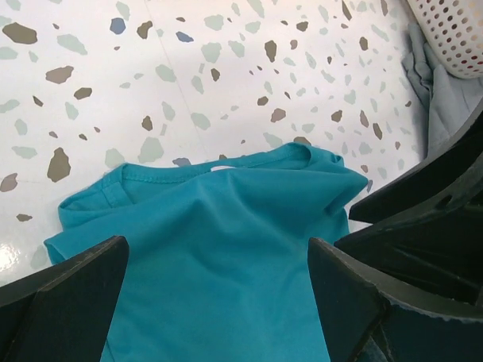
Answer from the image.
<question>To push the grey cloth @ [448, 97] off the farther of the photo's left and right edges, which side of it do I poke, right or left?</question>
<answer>Right.</answer>
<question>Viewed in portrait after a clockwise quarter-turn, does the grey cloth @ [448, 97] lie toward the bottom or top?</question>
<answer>Bottom.</answer>
